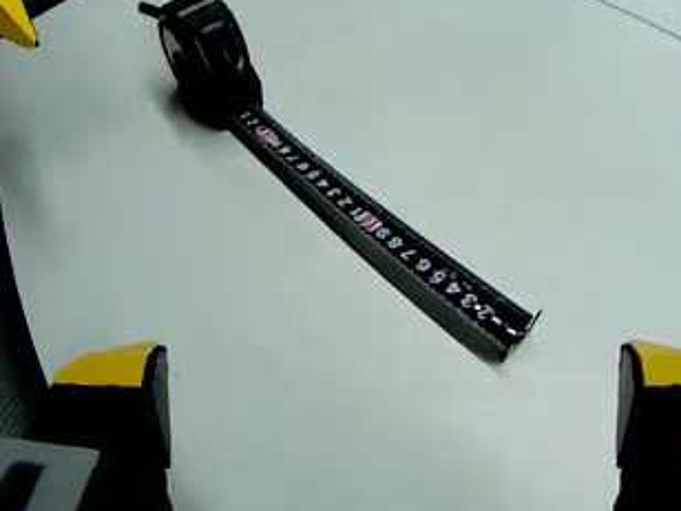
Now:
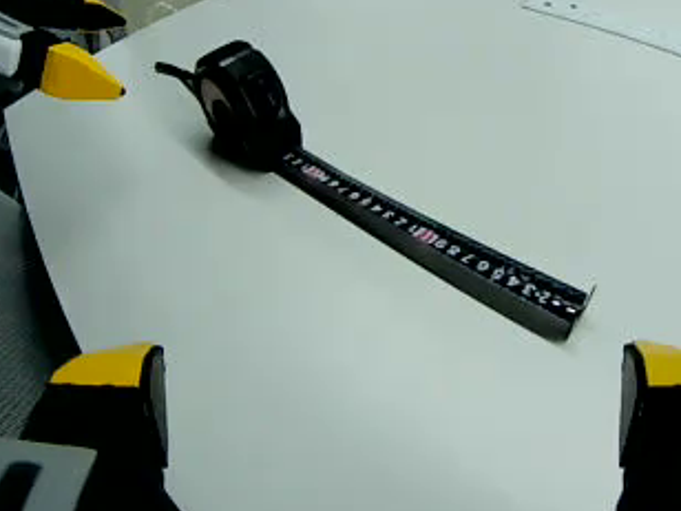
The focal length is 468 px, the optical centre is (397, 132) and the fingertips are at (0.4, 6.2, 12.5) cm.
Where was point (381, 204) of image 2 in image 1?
[328, 179]
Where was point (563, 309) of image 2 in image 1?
[503, 329]
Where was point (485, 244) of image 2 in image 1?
[429, 240]
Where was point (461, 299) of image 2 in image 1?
[397, 300]
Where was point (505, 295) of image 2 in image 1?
[441, 304]
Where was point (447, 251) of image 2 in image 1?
[388, 242]
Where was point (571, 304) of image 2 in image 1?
[512, 325]
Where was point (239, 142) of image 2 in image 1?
[198, 96]
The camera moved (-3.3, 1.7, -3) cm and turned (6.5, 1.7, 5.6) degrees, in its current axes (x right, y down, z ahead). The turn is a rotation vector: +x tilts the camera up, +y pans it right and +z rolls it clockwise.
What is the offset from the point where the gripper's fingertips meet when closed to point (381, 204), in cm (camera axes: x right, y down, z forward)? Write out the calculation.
In image 1: (328, 179)
Lens distortion: small
Corrected for the turn = (328, 179) rotated by (-6.5, -1.7, -5.6) degrees = (320, 241)
Parallax in x = 320 - 381 = -61 px
Pixels from centre = 320 - 397 = -77 px
Depth = (focal length * move right - pixels from centre * move ahead) / parallax = (468 * (-3.3) - (-77) * (-3)) / (-61) = (-1544.4 - 231) / (-61) = -1775.4 / (-61) = 29.1 cm
Right of the camera = (x - centre x) * depth / focal length = (381 - 397) * 29.1 / 468 = -1.0 cm
Down from the camera = (y - centre y) * depth / focal length = (204 - 132) * 29.1 / 468 = 4.5 cm
From the fingertips = (right, down, depth) - fingertips = (-1.0, 4.5, 29.1) - (0.4, 6.2, 12.5) = (-1.4, -1.7, 16.6) cm
Between the fingers? no
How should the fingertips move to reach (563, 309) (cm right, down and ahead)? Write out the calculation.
In image 1: (503, 329)
Lens distortion: large, but it mostly cancels out here
Corrected for the turn = (503, 329) rotated by (-6.5, -1.7, -5.6) degrees = (516, 382)
Parallax in y = 382 - 309 = 73 px
Pixels from centre = 382 - 132 = 250 px
Depth = (focal length * move down - pixels from centre * move ahead) / parallax = (468 * 1.7 - 250 * (-3)) / 73 = (795.6 - (-750)) / 73 = 1545.6 / 73 = 21.2 cm
Right of the camera ~ 8.3 cm
Down from the camera ~ 8.9 cm
From the fingertips = (right, down, depth) - fingertips = (8.3, 8.9, 21.2) - (0.4, 6.2, 12.5) = (7.9, 2.7, 8.7) cm
Between the fingers? no
